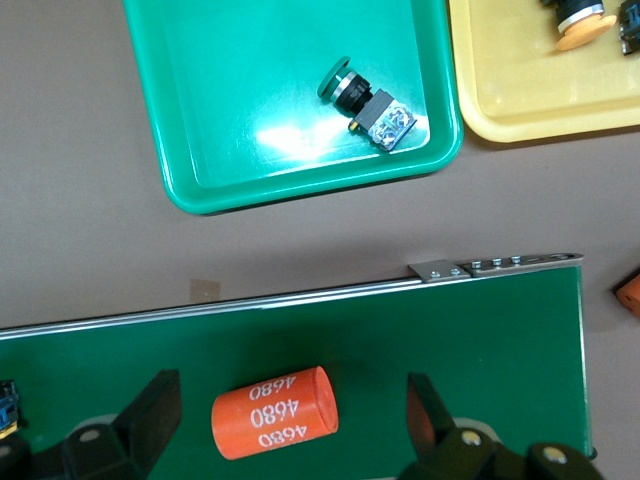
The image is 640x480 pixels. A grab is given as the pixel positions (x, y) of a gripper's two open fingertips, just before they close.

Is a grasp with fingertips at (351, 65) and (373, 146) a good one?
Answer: No

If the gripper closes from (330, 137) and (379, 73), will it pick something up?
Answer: Yes

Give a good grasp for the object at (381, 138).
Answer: [[338, 137], [387, 82]]

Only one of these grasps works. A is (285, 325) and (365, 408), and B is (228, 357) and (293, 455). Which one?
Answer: B

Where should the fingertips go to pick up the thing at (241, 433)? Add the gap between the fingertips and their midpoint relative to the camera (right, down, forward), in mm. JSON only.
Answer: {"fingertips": [[258, 348], [295, 455]], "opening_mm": 87, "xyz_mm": [-33, 118, 282]}

